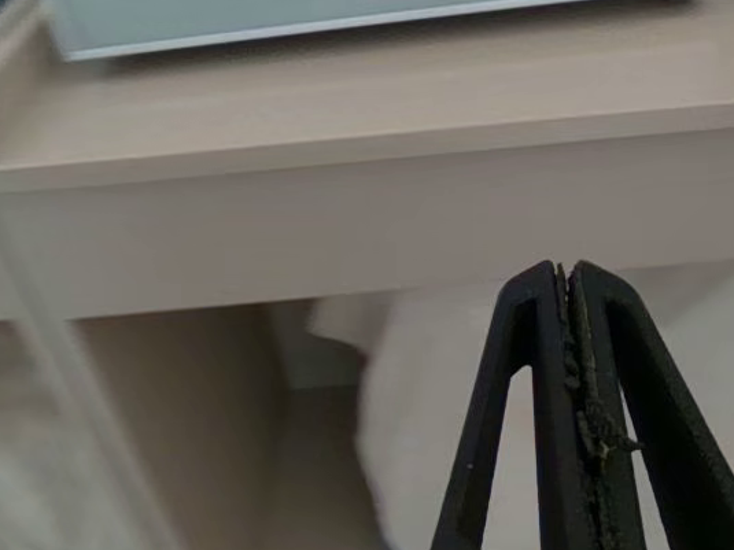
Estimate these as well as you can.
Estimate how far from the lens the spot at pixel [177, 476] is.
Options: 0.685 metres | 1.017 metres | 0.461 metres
0.685 metres

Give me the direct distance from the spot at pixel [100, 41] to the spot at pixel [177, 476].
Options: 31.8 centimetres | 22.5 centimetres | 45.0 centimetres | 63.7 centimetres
31.8 centimetres

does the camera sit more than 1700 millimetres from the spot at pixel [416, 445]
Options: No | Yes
No

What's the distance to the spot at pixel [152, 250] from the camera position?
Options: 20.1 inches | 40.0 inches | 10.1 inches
20.1 inches

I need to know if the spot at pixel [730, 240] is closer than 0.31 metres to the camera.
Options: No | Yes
No

